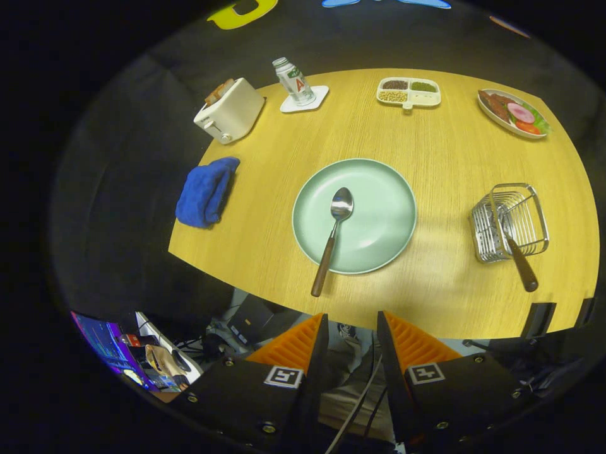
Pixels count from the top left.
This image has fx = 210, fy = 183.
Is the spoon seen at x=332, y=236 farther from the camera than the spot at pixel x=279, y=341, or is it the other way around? the spoon seen at x=332, y=236
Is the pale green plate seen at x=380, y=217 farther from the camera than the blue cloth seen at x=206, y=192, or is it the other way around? the blue cloth
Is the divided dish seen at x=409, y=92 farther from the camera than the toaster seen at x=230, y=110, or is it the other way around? the toaster
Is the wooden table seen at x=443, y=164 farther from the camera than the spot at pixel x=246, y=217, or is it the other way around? the spot at pixel x=246, y=217
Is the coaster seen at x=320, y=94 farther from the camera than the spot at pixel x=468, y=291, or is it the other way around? the coaster seen at x=320, y=94
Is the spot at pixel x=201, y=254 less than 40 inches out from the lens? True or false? true
